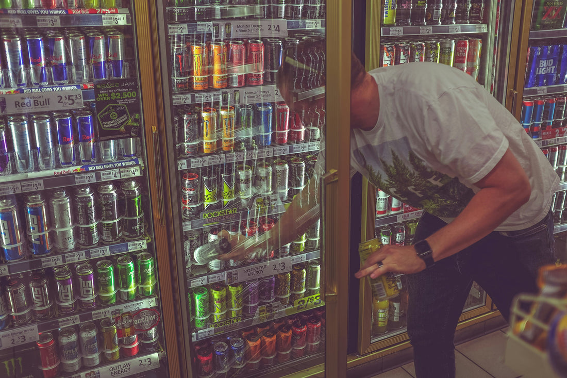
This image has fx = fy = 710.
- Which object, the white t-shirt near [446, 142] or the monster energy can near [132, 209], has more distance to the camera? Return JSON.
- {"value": "monster energy can"}
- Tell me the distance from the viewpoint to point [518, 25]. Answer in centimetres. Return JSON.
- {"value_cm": 267}
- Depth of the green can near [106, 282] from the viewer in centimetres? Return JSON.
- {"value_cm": 245}
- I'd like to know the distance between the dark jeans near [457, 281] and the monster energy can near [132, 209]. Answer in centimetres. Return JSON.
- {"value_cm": 110}
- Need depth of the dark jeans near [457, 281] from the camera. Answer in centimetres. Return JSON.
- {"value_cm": 214}
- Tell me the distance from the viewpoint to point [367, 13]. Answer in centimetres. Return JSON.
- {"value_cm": 237}
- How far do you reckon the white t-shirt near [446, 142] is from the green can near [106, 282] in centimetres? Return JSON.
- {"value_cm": 131}
